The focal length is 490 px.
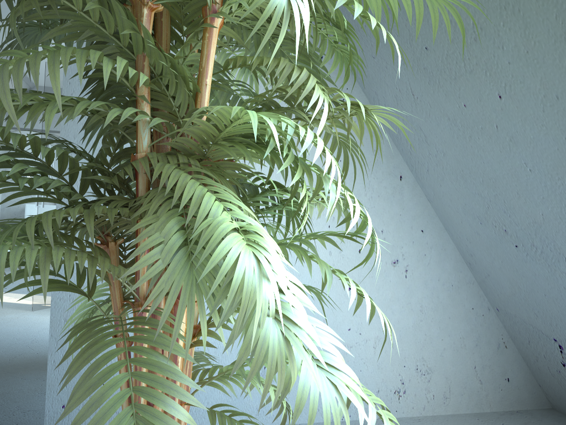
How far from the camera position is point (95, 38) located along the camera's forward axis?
0.81 m

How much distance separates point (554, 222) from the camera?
1.57 meters

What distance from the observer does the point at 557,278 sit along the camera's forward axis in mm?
1724

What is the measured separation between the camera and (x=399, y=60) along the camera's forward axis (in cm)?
78

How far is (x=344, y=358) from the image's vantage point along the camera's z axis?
82.0 inches

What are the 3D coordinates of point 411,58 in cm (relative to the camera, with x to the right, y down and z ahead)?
(44, -53, 169)

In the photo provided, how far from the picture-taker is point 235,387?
1965 millimetres

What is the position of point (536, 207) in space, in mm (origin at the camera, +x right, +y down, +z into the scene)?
(827, -17, 1599)

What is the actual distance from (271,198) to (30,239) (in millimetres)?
531

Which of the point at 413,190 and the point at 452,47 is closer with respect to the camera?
the point at 452,47

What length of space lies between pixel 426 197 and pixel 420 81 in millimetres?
619

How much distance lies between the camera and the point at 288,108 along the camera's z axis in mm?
909

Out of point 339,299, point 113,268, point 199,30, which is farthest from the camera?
point 339,299

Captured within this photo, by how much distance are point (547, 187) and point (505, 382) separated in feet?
3.89

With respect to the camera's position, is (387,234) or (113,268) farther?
(387,234)

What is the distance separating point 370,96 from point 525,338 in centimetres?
127

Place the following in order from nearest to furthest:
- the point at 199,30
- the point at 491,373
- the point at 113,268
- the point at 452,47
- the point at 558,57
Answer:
the point at 113,268 < the point at 199,30 < the point at 558,57 < the point at 452,47 < the point at 491,373

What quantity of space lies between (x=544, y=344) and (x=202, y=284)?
1950mm

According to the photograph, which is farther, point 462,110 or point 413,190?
point 413,190

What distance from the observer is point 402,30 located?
5.41 ft

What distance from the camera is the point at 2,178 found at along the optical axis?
29.1 inches

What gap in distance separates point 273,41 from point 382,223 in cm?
128

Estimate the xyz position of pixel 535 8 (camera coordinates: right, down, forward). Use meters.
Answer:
(0.61, -0.49, 1.18)
